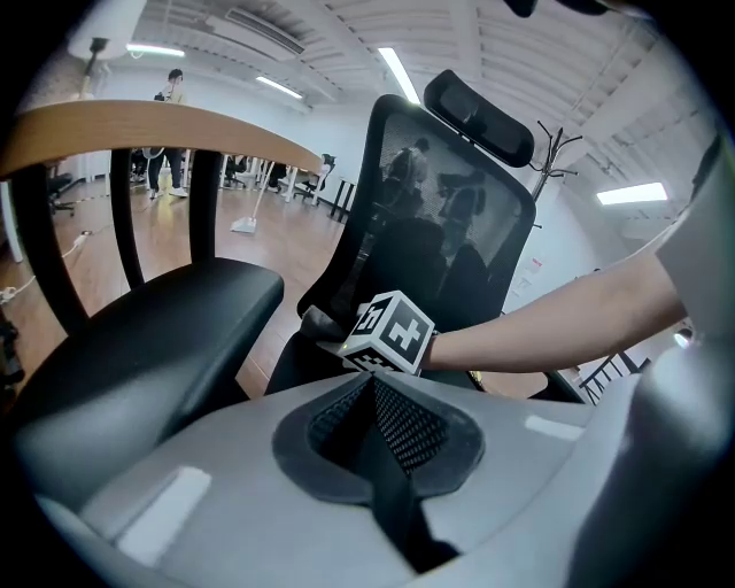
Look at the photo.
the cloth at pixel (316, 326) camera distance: 27 cm.
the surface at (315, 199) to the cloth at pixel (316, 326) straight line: 393 cm.
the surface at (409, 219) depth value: 31 cm.
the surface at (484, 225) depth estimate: 35 cm.
